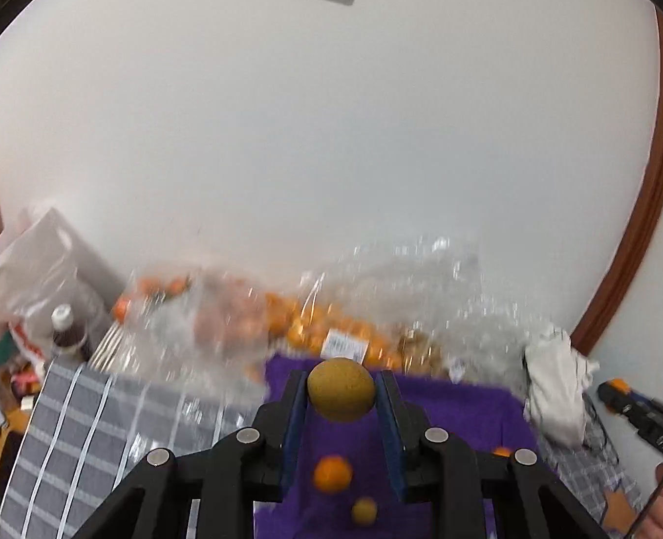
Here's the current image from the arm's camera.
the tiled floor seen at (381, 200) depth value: not in the image
the yellow-green round fruit seen at (340, 389) camera distance: 4 inches
depth at the surface at (451, 441): 3 inches
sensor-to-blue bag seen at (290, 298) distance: no blue bag in this image
purple towel pixel: (462, 412)
small yellowish fruit pixel: (363, 509)
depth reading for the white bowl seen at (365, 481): no white bowl in this image
